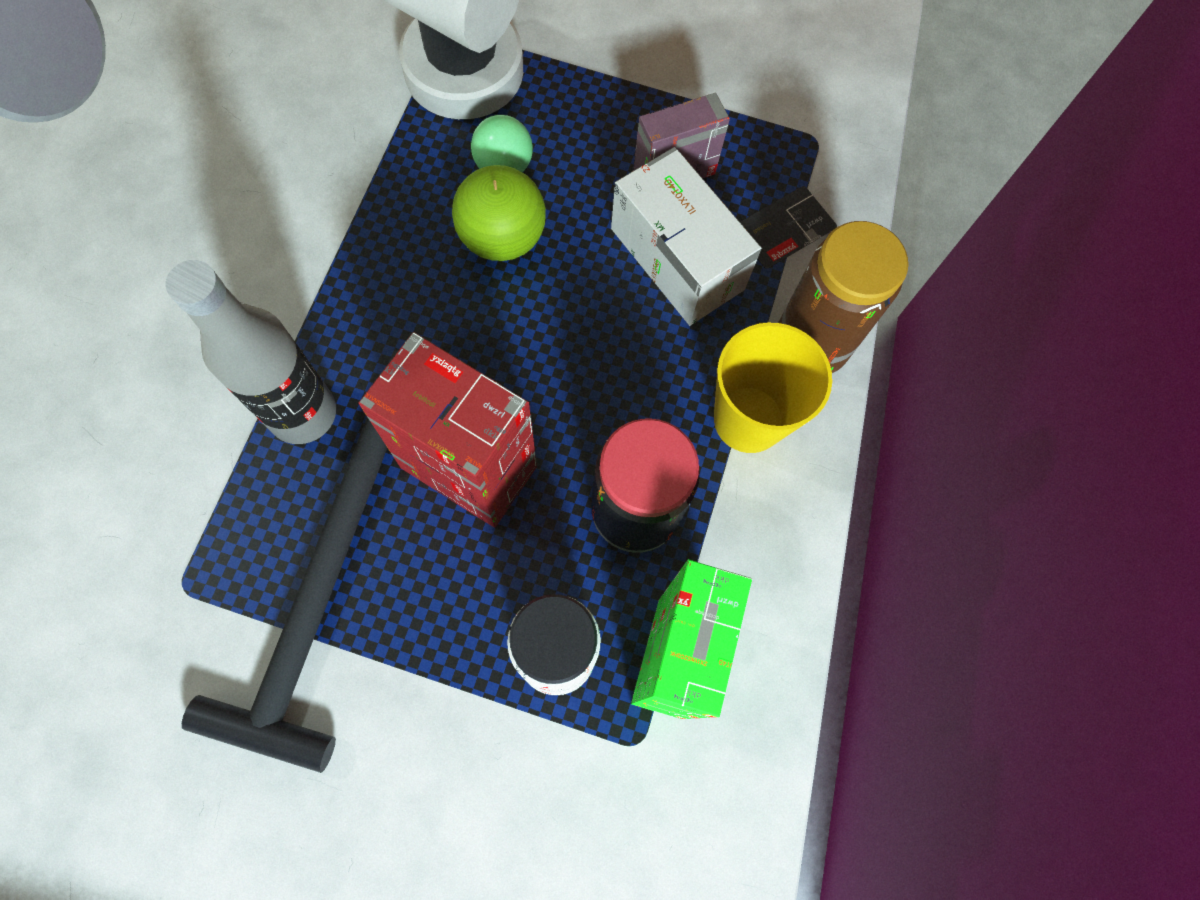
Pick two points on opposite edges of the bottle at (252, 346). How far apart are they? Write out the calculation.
True size ~ 5.9 cm
Endpoints: (219, 380), (279, 320)
Apparent size = sqrt((279 - 219)**2 + (380 - 320)**2) = 85 px
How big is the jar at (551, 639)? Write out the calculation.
True size ~ 6.1 cm
Endpoints: (521, 609), (588, 676)
Apparent size = sqrt((588 - 521)**2 + (676 - 609)**2) = 95 px
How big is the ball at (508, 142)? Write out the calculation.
True size ~ 5.3 cm
Endpoints: (472, 140), (531, 144)
Apparent size = sqrt((531 - 472)**2 + (144 - 140)**2) = 59 px
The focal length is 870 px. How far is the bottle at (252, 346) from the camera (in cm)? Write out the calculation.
Distance = focal length * true size / apparent size = 870 * 5.9 / 85 = 60.4 cm
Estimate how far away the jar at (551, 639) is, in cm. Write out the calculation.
Distance = focal length * true size / apparent size = 870 * 6.1 / 95 = 55.9 cm
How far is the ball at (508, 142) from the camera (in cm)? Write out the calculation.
Distance = focal length * true size / apparent size = 870 * 5.3 / 59 = 78.2 cm
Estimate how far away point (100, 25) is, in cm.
42.5
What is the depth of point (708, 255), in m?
0.73
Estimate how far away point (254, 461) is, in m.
0.74
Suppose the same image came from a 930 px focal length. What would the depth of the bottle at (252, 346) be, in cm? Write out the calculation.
Distance = focal length * true size / apparent size = 930 * 5.9 / 85 = 64.6 cm
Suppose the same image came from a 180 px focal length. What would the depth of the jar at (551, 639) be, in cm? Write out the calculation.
Distance = focal length * true size / apparent size = 180 * 6.1 / 95 = 11.6 cm
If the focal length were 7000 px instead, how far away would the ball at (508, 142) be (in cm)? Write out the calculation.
Distance = focal length * true size / apparent size = 7000 * 5.3 / 59 = 628.8 cm
